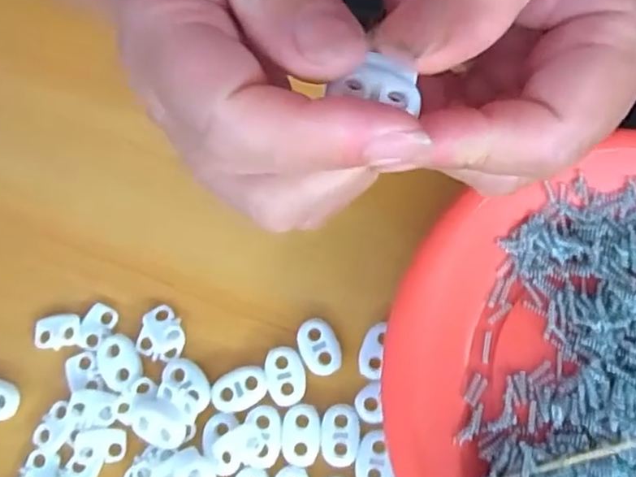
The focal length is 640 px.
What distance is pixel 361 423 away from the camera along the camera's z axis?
0.827ft

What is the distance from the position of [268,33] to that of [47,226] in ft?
0.580

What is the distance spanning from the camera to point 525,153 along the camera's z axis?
5.43 inches

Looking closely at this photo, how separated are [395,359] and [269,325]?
56 mm

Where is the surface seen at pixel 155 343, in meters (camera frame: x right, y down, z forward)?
(-0.064, 0.041, 0.262)

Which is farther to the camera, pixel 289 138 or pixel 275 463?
pixel 275 463

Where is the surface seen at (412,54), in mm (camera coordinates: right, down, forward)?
(20, -39, 130)

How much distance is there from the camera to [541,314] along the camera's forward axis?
25.6 cm

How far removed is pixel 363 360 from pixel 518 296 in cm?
6.9

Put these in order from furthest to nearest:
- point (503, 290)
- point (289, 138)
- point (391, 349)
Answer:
point (503, 290), point (391, 349), point (289, 138)

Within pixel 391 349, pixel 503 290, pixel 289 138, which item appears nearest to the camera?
pixel 289 138

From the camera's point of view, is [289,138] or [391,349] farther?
[391,349]

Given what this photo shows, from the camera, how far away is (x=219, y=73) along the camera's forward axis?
13.2 centimetres

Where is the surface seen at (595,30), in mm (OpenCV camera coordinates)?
(65, -49, 143)

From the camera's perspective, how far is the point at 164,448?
0.251 meters

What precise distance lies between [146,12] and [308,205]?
5.6 cm

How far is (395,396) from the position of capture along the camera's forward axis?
0.768ft

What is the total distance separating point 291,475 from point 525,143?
6.62 inches

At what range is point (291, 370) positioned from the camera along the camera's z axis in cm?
25.6

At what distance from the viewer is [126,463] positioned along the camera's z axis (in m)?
0.255

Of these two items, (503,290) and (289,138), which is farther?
(503,290)

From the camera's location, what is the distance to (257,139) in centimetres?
13.0

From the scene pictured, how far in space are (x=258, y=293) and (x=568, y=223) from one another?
0.433ft
